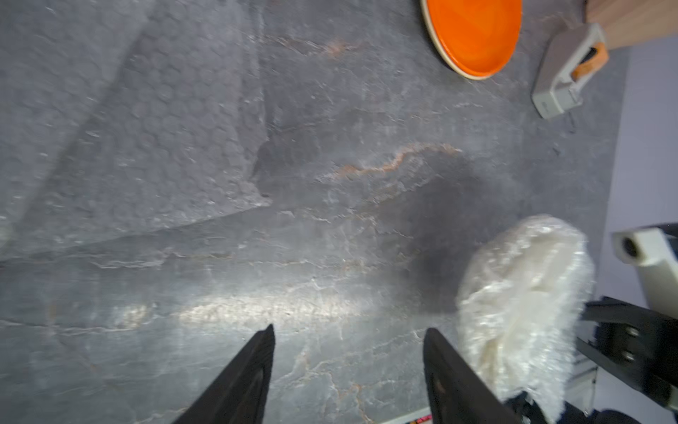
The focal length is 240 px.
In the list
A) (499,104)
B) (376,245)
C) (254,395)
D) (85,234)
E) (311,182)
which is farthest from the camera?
(499,104)

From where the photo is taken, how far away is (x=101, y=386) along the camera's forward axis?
15.4cm

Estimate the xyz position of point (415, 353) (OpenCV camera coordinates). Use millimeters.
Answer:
(92, 164, 288)

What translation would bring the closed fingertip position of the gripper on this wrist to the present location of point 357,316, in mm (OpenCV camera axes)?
(19, 53, 149)

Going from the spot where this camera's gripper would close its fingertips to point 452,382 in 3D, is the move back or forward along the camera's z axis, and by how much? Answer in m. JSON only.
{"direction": "back", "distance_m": 0.025}

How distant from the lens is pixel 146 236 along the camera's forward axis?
159 mm

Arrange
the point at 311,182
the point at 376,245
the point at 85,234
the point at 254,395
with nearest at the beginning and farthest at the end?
1. the point at 254,395
2. the point at 85,234
3. the point at 311,182
4. the point at 376,245

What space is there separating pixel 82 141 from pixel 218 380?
160 mm

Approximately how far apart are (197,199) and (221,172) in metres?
0.024

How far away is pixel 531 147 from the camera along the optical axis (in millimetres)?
380

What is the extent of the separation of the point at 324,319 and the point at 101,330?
16.0 centimetres

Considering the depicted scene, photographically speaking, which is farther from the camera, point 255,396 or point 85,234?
point 85,234

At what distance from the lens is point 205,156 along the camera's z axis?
17.1cm

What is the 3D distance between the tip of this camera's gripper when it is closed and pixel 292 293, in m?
0.123

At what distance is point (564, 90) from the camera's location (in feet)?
1.095

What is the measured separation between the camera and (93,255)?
147 millimetres

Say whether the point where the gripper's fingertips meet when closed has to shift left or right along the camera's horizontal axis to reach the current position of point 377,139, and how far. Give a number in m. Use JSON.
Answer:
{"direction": "right", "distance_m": 0.039}

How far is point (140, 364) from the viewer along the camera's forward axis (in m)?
0.162

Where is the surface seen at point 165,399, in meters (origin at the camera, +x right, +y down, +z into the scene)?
(-0.125, 0.129, 0.171)

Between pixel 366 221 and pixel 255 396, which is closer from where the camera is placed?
pixel 255 396

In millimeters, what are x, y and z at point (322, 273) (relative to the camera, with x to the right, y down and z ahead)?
(-15, 57, 223)

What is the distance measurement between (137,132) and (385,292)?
247mm

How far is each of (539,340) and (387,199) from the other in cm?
17.3

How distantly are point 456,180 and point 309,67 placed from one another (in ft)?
0.702

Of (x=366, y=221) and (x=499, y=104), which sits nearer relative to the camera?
(x=366, y=221)

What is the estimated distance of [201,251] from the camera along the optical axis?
0.175m

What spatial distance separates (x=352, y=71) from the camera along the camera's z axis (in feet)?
0.736
